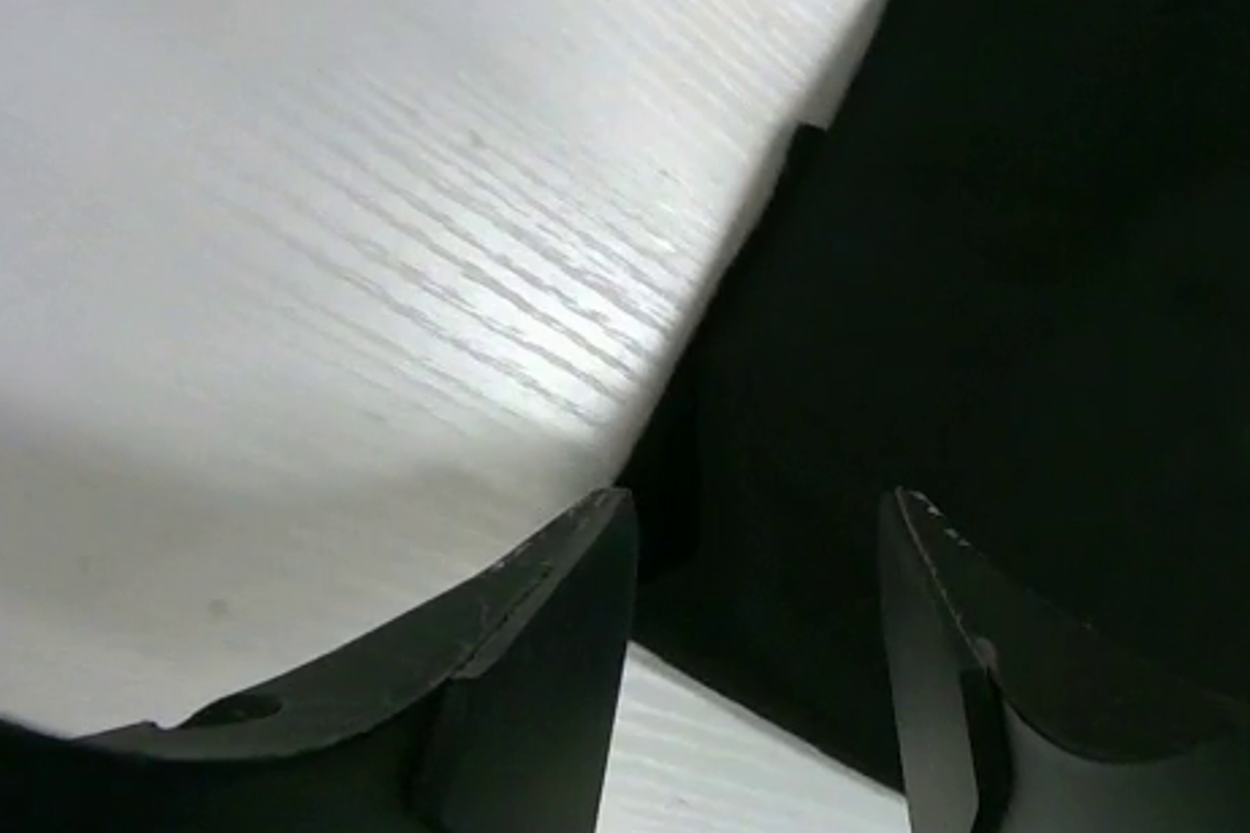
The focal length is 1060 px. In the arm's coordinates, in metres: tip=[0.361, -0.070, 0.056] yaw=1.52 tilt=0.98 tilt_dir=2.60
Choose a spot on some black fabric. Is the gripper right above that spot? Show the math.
Black fabric: pixel (1194, 253)
Spot straight below the gripper: (609, 480)
Error right in the image ≈ 0.161 m
Error up in the image ≈ 0.046 m
Image right, in the arm's axes = (cos(yaw), sin(yaw)) = (cos(1.52), sin(1.52)) = (0.051, 0.999)
Image up, in the arm's axes = (-sin(yaw), cos(yaw)) = (-0.999, 0.051)
Move = error right × image right + error up × image up = 0.161 × (0.051, 0.999) + 0.046 × (-0.999, 0.051) = (-0.038, 0.163) m
Target = tip + move = (0.361, -0.070) + (-0.038, 0.163) = (0.323, 0.093) m
Length of the move = √((-0.038)² + 0.163²) = 0.167 m
Lined up (within 0.02 m)? 0.167 ≥ 0.02, so no
